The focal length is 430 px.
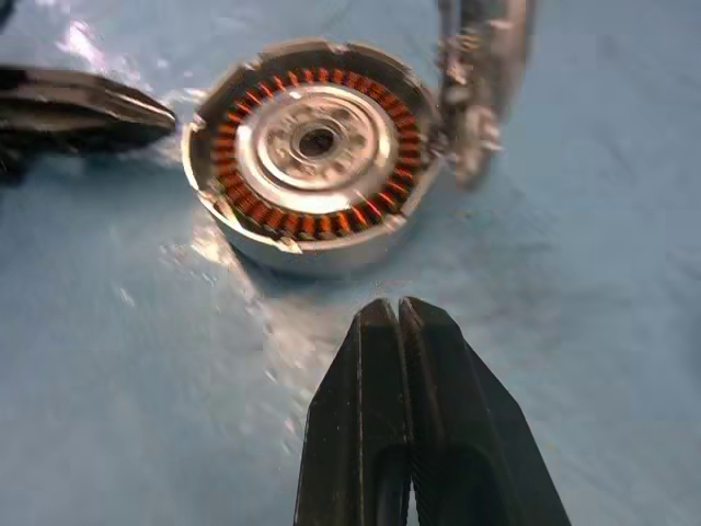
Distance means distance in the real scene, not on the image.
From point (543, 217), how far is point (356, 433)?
0.158 meters

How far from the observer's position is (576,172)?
0.648 ft

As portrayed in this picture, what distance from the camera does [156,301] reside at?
17.8 centimetres

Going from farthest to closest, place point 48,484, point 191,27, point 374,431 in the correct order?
point 191,27
point 48,484
point 374,431

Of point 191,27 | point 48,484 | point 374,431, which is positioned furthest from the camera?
point 191,27

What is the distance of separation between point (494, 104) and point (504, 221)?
0.069 meters

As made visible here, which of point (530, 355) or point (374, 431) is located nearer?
point (374, 431)

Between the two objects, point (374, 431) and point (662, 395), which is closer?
point (374, 431)

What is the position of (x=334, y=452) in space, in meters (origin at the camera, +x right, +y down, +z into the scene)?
(-0.002, 0.026, 0.060)

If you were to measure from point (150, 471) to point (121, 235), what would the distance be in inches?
3.91

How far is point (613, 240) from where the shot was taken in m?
0.183

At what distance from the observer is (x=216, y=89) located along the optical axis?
17.2 centimetres

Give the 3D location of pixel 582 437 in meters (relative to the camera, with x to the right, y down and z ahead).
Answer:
(0.085, 0.062, 0.154)

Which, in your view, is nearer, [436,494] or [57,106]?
[436,494]

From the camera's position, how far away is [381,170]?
0.162 metres

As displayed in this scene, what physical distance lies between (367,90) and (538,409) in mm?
141

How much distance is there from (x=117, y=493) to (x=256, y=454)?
0.162 ft

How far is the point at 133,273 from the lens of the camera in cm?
18.3

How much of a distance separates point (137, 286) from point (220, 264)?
36 millimetres

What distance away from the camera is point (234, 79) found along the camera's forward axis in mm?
173

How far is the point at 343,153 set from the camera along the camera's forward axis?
6.54 inches

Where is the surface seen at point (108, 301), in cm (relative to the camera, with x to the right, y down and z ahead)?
(-9.8, 1.6, 17.8)

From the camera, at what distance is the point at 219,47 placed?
0.773ft
